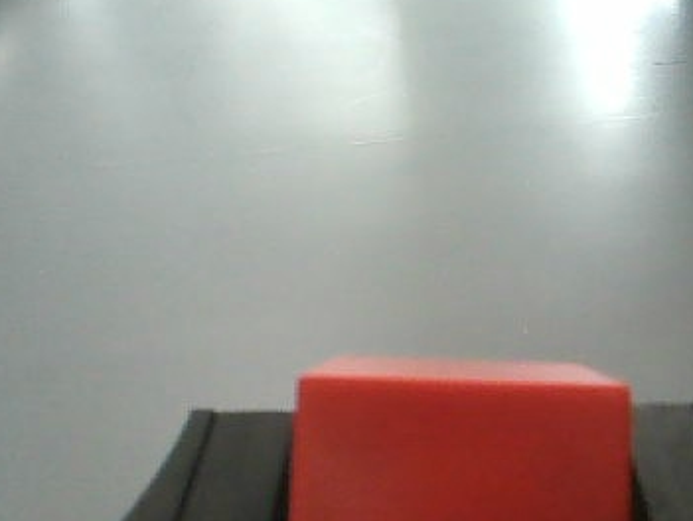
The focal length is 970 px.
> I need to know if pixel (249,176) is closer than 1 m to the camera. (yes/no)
No
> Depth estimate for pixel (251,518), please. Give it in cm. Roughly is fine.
Roughly 9 cm
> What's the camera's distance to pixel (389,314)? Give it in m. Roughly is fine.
Roughly 1.70 m
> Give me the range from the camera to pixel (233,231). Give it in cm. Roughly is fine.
Roughly 199 cm
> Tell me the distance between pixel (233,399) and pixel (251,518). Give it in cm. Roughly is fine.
Roughly 153 cm
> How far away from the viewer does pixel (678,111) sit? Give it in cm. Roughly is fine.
Roughly 211 cm
